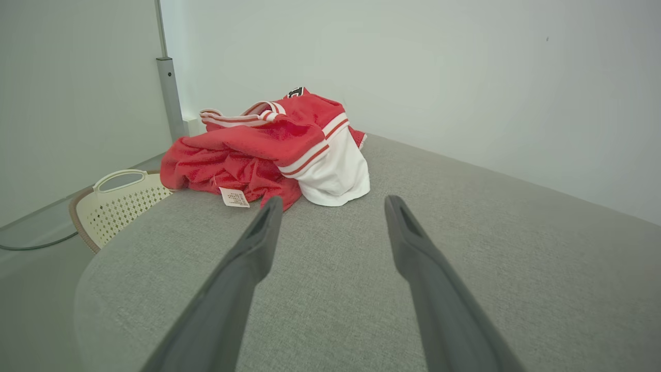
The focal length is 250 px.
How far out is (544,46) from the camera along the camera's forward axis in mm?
504

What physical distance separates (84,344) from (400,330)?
0.826 ft

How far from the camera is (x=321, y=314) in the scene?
0.668 ft

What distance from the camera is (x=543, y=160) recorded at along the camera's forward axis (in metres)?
0.592

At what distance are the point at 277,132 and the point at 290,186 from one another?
0.207 ft

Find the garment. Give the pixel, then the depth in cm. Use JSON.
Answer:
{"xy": [279, 149], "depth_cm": 26.2}

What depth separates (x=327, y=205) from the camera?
30.1 cm

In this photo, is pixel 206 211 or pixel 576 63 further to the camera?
pixel 576 63

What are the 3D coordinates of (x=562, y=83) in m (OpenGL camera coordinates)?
(0.501, 0.246, -0.518)

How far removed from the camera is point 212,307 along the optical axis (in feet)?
0.202

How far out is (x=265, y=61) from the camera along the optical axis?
751mm

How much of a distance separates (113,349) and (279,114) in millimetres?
257

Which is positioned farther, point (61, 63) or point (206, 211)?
point (61, 63)

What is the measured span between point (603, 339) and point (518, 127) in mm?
524

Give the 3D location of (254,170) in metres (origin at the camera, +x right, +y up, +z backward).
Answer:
(-0.084, 0.028, -0.271)

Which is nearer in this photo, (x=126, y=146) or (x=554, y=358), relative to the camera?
(x=554, y=358)

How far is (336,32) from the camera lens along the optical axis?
64.5 centimetres

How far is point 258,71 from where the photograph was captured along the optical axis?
776 millimetres
